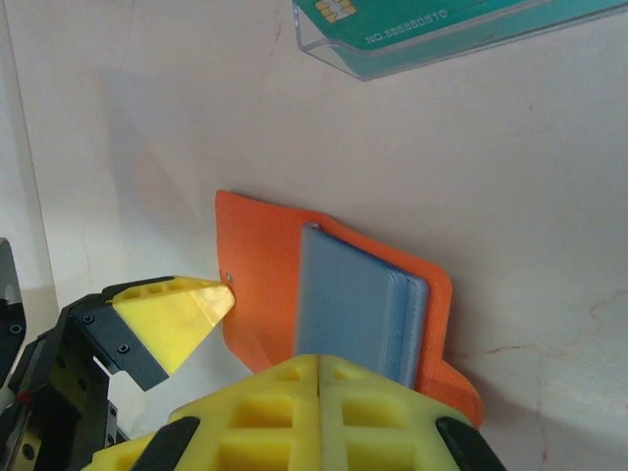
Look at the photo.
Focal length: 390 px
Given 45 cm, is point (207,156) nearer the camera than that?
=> yes
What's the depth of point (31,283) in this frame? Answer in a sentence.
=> The range from the camera to point (31,283) is 60.7 cm.
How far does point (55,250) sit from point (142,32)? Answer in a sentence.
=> The straight-line distance between point (142,32) and point (55,250) is 42.2 cm.
